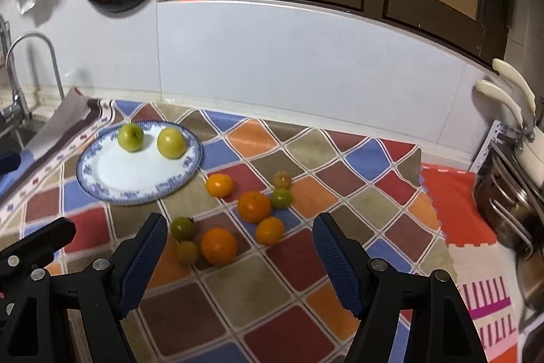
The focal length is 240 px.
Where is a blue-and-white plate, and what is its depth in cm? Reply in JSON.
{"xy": [116, 176], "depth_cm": 34.5}
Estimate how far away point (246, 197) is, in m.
0.29
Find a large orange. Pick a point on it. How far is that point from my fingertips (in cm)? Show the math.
Where the fingertips would meet: pixel (241, 215), depth ≈ 12.9 cm
Large orange: pixel (255, 205), depth ≈ 28.4 cm
Ahead = object depth - fingertip depth = 28.4 - 12.9 = 15.5 cm
Right of the fingertips ≈ 1.7 cm
Down from the fingertips ≈ 3.1 cm
Straight-line distance = √(ahead² + right² + down²) = √(15.5² + 1.7² + 3.1²) = 15.9 cm
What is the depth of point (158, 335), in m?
0.17
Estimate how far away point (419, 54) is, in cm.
30.4
